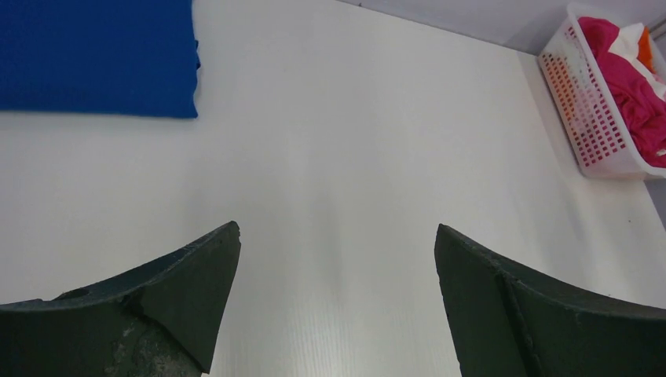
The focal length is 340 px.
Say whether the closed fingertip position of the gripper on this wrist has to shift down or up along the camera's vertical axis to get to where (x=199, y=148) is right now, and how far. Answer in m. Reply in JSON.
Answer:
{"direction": "up", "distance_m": 0.064}

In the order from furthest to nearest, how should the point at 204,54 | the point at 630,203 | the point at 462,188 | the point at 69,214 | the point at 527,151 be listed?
the point at 630,203 > the point at 527,151 > the point at 462,188 > the point at 204,54 > the point at 69,214

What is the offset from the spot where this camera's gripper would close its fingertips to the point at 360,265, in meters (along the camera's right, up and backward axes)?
(0.025, -0.067, -0.239)

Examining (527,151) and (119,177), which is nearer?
(119,177)

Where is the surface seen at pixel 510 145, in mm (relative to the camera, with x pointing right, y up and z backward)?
(290, 78, -569)

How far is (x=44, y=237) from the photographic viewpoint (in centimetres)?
28.9

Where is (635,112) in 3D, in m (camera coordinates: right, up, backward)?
(0.520, 0.139, -0.587)

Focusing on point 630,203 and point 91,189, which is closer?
point 91,189

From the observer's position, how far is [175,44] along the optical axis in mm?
368

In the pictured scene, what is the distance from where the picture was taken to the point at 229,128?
390mm

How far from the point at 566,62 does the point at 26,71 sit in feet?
2.620

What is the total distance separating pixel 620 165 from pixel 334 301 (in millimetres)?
538

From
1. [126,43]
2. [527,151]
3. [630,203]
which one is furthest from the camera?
[630,203]

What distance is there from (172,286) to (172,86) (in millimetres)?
319

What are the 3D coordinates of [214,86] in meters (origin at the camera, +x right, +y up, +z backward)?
(-0.148, 0.126, -0.402)

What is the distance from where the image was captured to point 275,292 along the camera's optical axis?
34.4cm

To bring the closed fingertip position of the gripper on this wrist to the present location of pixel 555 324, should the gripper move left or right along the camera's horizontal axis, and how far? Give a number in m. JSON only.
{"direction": "right", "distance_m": 0.045}

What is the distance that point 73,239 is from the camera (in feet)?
0.973

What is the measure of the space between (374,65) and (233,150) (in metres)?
0.262

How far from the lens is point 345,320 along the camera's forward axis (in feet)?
1.179

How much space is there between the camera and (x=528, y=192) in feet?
1.780

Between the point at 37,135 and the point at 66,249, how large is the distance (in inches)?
4.54

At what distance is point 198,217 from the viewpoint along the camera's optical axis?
1.123ft

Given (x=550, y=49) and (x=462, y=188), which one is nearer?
(x=462, y=188)

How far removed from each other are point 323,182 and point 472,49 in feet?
1.412

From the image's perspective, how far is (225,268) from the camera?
12.9cm

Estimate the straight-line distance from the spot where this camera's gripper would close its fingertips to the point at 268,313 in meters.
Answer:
0.222
